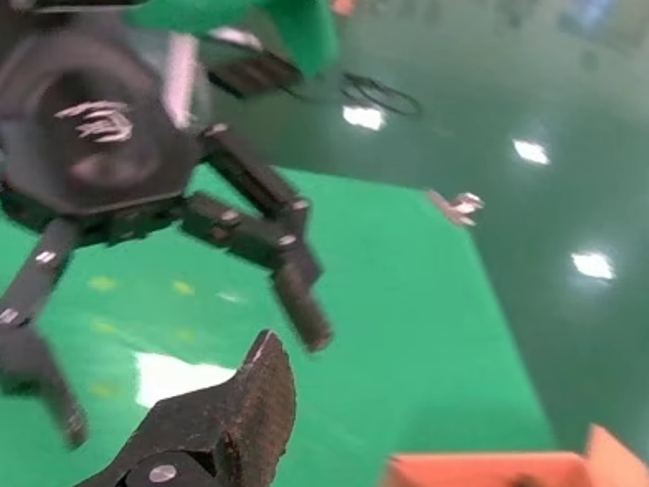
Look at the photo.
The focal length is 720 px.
Prompt: depth from camera for pixel 182,302
A rough figure will do. Tell me briefly.
Response: Depth: 0.68 m.

Prompt: Along the viewing direction, how far away is pixel 141,383? A rough figure will do. Tell me briefly.
Response: Maybe 0.60 m.

Prompt: So how far away from us is pixel 93,307 in this picture? A rough figure will do. Tell me briefly.
Response: It's about 0.65 m away.

Prompt: What distance separates pixel 113,273 from pixel 250,283? A rough figure will do. Tell me briefly.
Response: Around 0.12 m.

Prompt: Does the camera see pixel 250,283 at a greater distance than pixel 405,215? Write 1 for yes and 0 for no.
Response: 0

Prompt: Pixel 113,273 is how far from the camera? A rough figure will do. Tell me briefly.
Response: Depth: 0.69 m.

Prompt: Can you tell how far pixel 227,146 is from the camera? A rough figure will do. Tell me briefly.
Response: Close to 0.34 m.

